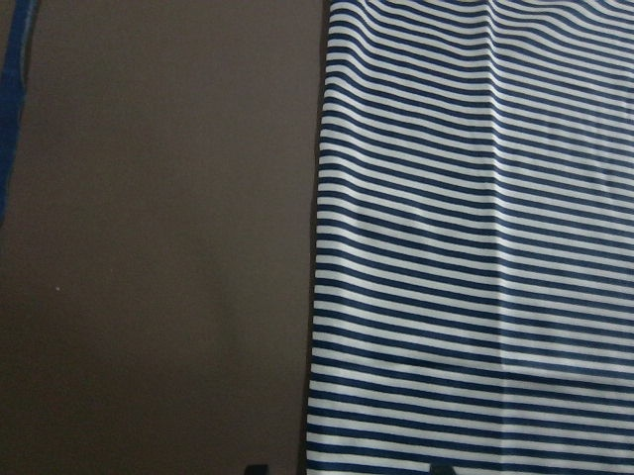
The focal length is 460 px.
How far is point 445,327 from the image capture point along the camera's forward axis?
20.3 cm

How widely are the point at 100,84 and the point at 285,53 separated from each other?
82mm

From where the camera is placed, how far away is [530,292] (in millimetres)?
217

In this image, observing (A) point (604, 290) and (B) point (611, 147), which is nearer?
(A) point (604, 290)

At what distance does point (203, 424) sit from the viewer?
0.17 m

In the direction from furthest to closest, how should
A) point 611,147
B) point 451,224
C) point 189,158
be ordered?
point 611,147 > point 451,224 > point 189,158

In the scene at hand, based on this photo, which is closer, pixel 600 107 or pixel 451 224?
pixel 451 224

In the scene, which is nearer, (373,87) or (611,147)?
(373,87)

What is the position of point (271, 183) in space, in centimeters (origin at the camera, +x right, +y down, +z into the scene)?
(-2.0, -2.5, 20.0)

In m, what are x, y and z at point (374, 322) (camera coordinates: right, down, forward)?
(0.024, 0.035, 0.195)

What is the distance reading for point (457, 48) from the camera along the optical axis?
24.3cm

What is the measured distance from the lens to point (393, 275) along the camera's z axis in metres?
0.20

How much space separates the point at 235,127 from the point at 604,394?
208 millimetres

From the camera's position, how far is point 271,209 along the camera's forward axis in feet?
0.65

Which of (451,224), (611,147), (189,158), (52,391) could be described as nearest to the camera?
(52,391)

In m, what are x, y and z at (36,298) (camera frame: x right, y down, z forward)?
(-0.104, 0.022, 0.171)

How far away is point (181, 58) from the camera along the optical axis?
203mm

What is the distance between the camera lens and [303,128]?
20.9 cm

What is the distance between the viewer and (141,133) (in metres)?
0.19

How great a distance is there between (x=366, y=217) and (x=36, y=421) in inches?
5.86

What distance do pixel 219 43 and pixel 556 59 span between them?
0.610 ft

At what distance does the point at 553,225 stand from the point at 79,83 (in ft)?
0.74

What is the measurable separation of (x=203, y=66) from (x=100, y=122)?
0.165 ft
